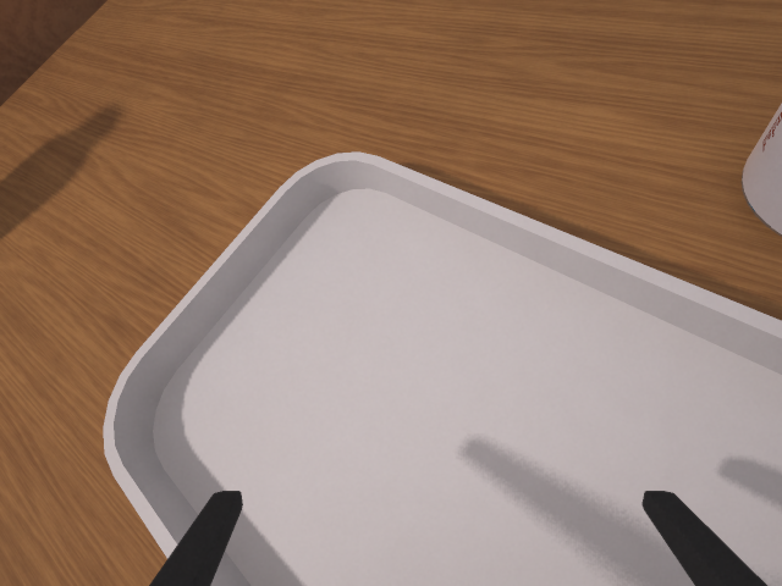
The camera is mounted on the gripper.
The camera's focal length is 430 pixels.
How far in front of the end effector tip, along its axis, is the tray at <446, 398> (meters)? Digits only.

0.052

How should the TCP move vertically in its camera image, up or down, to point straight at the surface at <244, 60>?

up

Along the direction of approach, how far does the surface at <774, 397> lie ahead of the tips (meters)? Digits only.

0.029

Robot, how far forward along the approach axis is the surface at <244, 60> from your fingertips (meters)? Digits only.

0.238

